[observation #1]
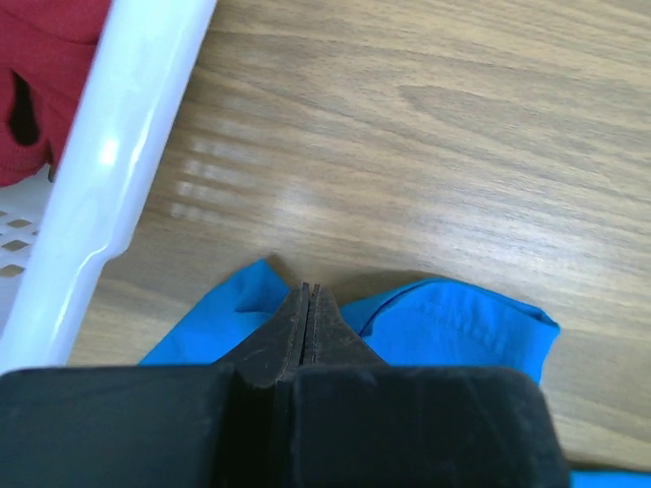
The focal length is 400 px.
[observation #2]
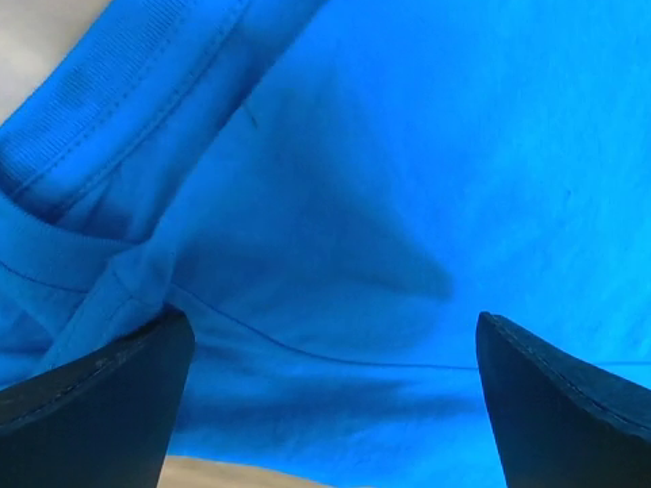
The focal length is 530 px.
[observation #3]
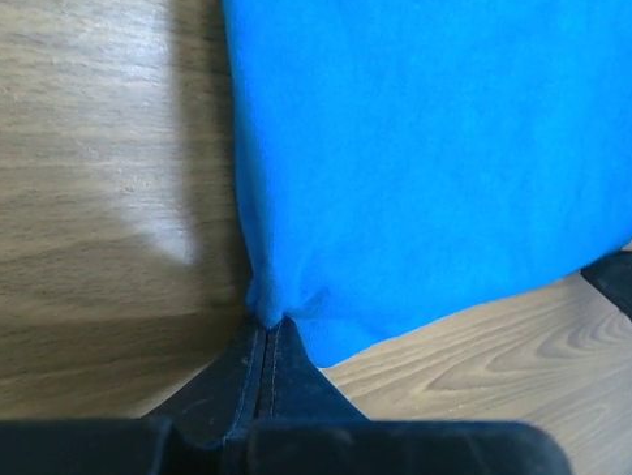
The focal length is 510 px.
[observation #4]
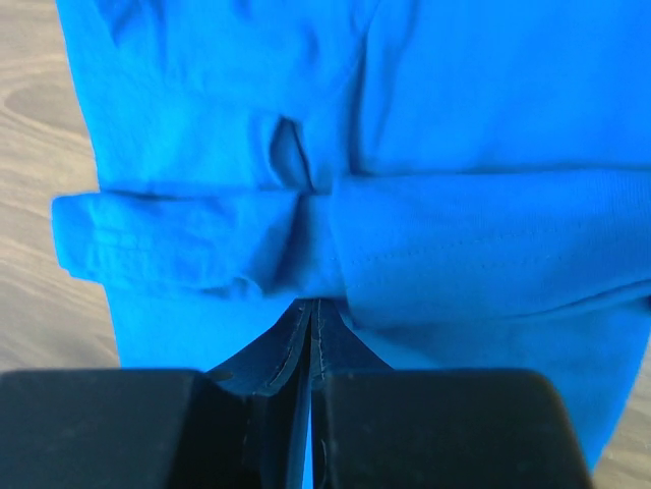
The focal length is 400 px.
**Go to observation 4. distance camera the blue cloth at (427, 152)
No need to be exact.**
5 in.

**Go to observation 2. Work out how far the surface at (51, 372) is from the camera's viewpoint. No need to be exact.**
4 in.

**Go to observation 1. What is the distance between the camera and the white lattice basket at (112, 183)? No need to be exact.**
3 in.

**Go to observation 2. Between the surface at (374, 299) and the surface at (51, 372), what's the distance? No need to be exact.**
3 in.

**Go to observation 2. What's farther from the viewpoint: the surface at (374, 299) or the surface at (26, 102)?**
The surface at (374, 299).

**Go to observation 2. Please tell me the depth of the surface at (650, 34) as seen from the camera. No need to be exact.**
6 in.

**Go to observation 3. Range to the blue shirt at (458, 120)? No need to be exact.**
6 in.

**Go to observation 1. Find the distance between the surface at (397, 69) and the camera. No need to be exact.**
7 in.

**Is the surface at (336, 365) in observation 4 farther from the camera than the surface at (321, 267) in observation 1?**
No.

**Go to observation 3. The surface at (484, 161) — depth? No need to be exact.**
7 in.

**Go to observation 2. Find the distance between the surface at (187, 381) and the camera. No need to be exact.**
6 in.

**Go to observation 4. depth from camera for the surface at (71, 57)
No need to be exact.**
7 in.

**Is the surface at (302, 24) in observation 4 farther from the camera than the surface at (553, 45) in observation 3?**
No.

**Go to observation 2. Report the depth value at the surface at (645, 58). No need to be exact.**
6 in.

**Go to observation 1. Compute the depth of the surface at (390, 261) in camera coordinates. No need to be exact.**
7 in.

